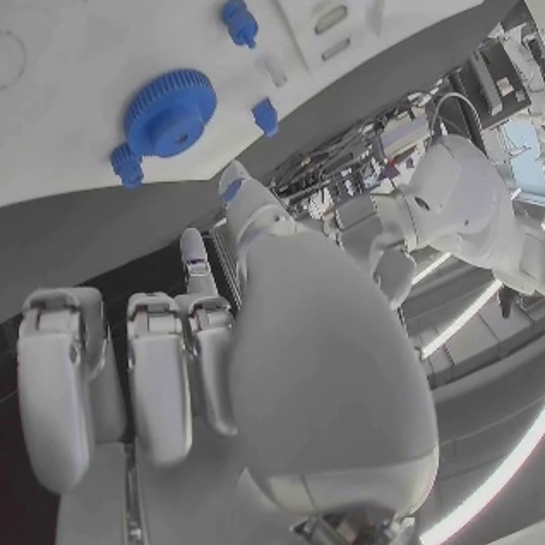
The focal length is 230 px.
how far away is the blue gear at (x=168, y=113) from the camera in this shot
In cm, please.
11.0
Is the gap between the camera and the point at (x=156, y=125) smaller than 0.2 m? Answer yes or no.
yes
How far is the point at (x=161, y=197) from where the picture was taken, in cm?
26.5
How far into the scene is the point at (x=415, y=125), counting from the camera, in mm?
656
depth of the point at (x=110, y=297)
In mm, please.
649
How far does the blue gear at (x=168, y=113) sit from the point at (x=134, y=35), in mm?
45
